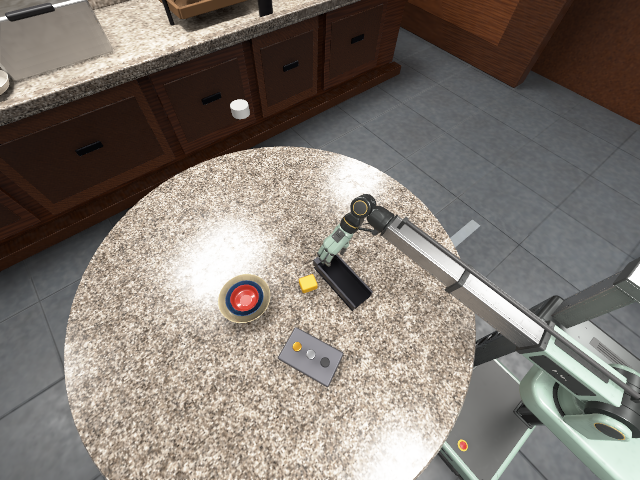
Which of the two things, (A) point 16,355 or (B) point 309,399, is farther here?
(A) point 16,355

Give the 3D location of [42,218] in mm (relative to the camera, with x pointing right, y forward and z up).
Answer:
(-2016, 2220, 156)

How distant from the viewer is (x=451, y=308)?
4.265ft

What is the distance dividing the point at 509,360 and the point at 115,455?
2.101 meters

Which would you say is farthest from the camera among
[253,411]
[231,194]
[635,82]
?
[635,82]

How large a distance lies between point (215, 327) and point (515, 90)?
405.0cm

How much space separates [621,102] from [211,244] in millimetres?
4378

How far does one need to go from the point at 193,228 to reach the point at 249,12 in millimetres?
1722

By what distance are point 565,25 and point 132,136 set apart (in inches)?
172.56

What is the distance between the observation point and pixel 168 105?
2.192 meters

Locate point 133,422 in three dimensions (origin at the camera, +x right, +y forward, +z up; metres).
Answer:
(-0.644, 1.055, -0.630)

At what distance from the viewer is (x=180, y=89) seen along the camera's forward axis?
7.096 ft

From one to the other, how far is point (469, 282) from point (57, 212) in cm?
269.4

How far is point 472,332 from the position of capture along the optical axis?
4.098 feet

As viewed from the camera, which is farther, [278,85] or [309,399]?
[278,85]

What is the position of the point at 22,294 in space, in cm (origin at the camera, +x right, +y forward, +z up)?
(-202.9, 208.4, -37.2)

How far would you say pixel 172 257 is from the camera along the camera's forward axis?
1.391 metres

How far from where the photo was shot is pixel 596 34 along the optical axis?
3.114 m

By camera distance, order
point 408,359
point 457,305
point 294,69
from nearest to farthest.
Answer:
point 408,359
point 457,305
point 294,69

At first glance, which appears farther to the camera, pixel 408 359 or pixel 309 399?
pixel 408 359

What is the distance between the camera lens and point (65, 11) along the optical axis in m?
1.611

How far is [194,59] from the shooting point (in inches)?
82.41

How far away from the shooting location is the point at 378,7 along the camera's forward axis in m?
2.798
